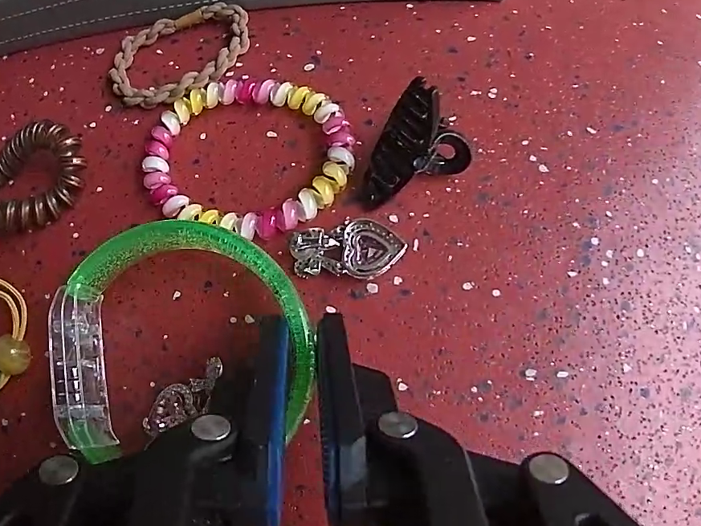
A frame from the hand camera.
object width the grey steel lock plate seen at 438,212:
grey steel lock plate not visible
the silver heart brooch seen at 352,250 maximum length:
1.3 in
